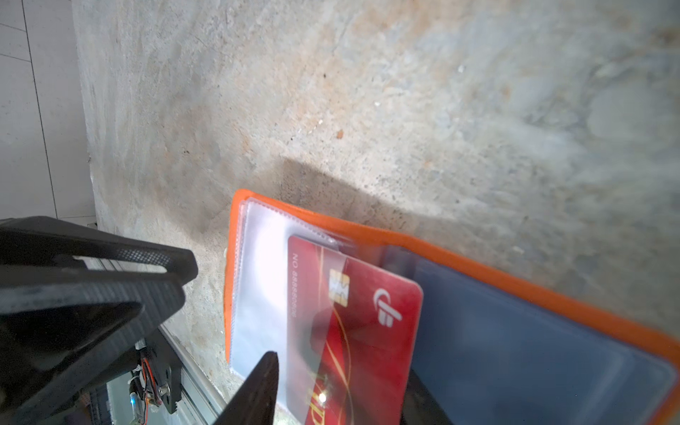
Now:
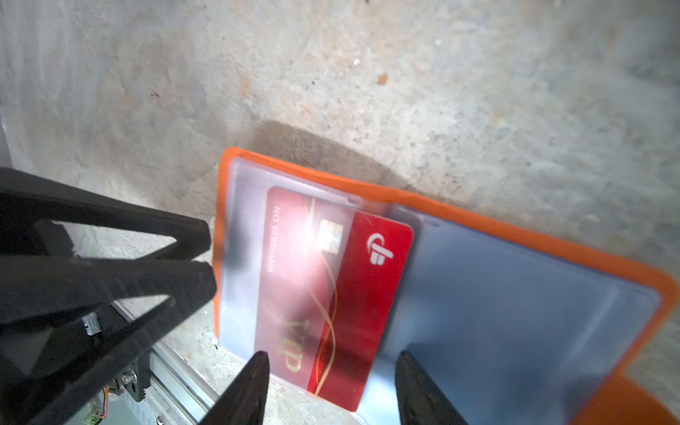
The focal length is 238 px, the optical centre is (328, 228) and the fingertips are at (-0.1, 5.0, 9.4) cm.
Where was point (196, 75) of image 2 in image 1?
[213, 136]
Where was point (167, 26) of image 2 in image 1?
[194, 101]
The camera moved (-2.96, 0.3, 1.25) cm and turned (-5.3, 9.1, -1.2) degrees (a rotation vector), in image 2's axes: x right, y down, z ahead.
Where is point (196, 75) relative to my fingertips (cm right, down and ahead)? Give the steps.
In image 1: (213, 136)
Lens distortion: small
Corrected for the turn = (213, 136) rotated by (5.3, -9.1, 1.2) degrees = (158, 96)
Parallax in x = 158 - 196 = -38 px
Pixels from centre = 158 - 328 = -170 px
Depth = (focal length · move right - pixels from centre · move ahead) / parallax = (238 · (-2.96) - (-170) · 1.25) / (-38) = (-704.48 - (-212.5)) / (-38) = -491.98 / (-38) = 12.9 cm
Right of the camera ≈ -7.1 cm
Down from the camera ≈ -7.8 cm
From the fingertips = (right, down, depth) - fingertips = (-7.1, -7.8, 12.9) - (-0.1, 5.0, 9.4) = (-7.0, -12.8, 3.5) cm
If I closed now, would that point be between the fingertips? no
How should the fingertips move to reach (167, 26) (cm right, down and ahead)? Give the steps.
In image 1: (194, 101)
Lens distortion: small
Corrected for the turn = (194, 101) rotated by (5.3, -9.1, 1.2) degrees = (132, 50)
Parallax in x = 132 - 167 = -35 px
Pixels from centre = 132 - 328 = -196 px
Depth = (focal length · move right - pixels from centre · move ahead) / parallax = (238 · (-2.96) - (-196) · 1.25) / (-35) = (-704.48 - (-245)) / (-35) = -459.48 / (-35) = 13.1 cm
Right of the camera ≈ -8.8 cm
Down from the camera ≈ -10.5 cm
From the fingertips = (right, down, depth) - fingertips = (-8.8, -10.5, 13.1) - (-0.1, 5.0, 9.4) = (-8.7, -15.5, 3.7) cm
If I closed now, would that point be between the fingertips? no
